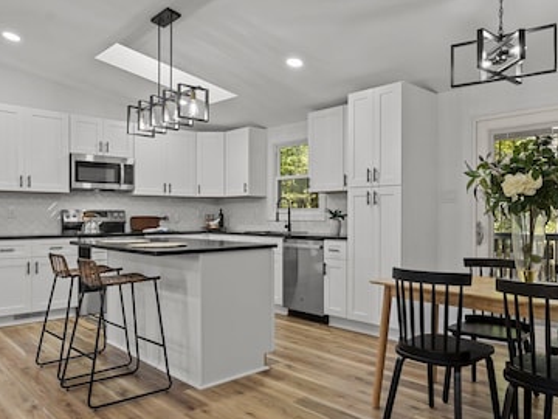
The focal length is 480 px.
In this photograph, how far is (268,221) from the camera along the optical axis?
251 inches

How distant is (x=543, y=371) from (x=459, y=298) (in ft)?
1.54

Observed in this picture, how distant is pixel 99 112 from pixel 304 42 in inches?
123

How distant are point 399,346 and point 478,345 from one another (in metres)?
0.41

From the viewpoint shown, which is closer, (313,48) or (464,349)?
(464,349)

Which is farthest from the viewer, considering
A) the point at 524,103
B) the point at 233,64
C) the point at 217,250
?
the point at 233,64

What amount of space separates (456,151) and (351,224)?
1.22 metres

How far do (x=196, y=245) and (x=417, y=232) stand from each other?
83.8 inches

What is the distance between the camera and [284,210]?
6224 millimetres

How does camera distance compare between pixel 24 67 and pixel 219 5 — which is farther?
pixel 24 67

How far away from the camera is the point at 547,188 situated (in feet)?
7.48

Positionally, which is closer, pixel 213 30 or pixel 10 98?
pixel 213 30

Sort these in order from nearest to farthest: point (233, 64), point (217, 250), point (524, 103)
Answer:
1. point (217, 250)
2. point (524, 103)
3. point (233, 64)

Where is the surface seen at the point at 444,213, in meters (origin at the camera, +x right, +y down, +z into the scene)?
(1.59, 0.04, 4.52)

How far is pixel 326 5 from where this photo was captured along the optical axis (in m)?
3.48

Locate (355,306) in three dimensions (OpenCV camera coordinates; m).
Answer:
(0.76, 0.95, 4.61)

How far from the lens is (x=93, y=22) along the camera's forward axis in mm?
4181

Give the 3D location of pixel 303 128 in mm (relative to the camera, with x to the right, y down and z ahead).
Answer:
(308, -1013, 5931)

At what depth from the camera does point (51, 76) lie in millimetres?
5575

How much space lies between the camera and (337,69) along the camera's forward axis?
4439 mm

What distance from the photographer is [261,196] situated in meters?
6.40

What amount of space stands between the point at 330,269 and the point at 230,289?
1.78 metres

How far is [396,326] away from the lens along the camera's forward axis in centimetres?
435
